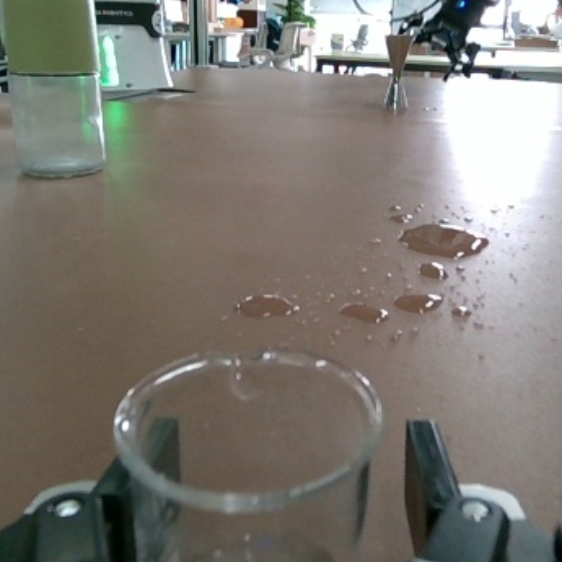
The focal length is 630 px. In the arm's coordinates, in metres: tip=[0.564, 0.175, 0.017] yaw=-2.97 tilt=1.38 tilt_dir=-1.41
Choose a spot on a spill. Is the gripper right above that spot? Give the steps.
Spill: pixel (445, 240)
Where the gripper would land: (293, 449)
Gap right in the image ≈ 0.086 m
Gap up in the image ≈ 0.242 m
Image right, in the arm's axes = (cos(yaw), sin(yaw)) = (cos(-2.97), sin(-2.97)) = (-0.985, -0.171)
Image up, in the arm's axes = (-sin(yaw), cos(yaw)) = (0.171, -0.985)
Move = gap right × image right + gap up × image up = 0.086 × (-0.985, -0.171) + 0.242 × (0.171, -0.985) = (-0.043, -0.253) m
New position = tip + move = (0.564, 0.175) + (-0.043, -0.253) = (0.521, -0.078) m
Distance to move = √((-0.043)² + (-0.253)²) = 0.257 m
Lined up (within 0.02 m)? 0.257 ≥ 0.02, so no
